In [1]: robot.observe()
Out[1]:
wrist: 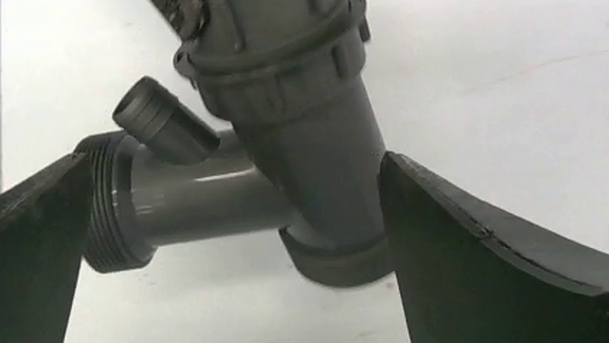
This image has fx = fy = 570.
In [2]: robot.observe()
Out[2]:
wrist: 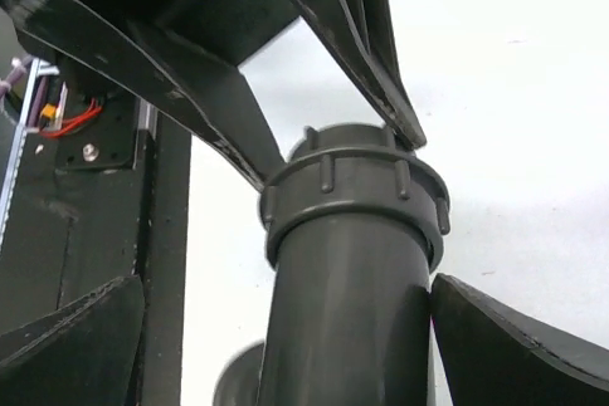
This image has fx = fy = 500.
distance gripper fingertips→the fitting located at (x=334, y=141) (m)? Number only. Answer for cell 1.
0.057
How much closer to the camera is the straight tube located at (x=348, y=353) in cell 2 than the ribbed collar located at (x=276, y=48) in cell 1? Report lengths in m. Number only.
0.044
